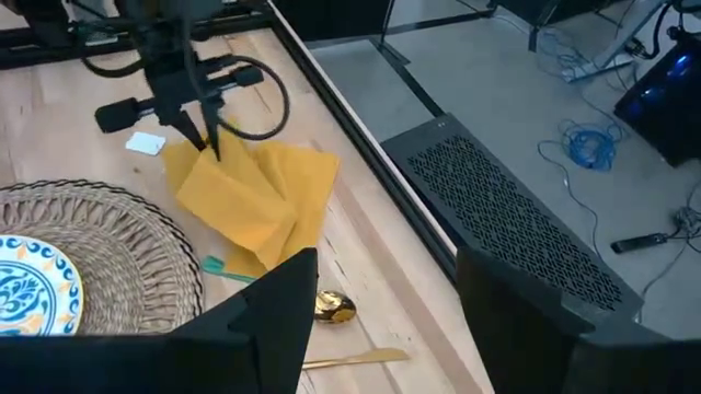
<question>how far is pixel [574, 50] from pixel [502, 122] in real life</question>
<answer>Approximately 1099 mm.</answer>
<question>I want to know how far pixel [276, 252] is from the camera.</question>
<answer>Roughly 453 mm.</answer>
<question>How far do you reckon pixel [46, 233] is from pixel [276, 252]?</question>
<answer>The distance is about 281 mm.</answer>
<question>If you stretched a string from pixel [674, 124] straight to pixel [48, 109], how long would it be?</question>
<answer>About 2539 mm.</answer>
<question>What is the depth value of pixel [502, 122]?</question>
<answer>Somewhere near 1858 mm.</answer>
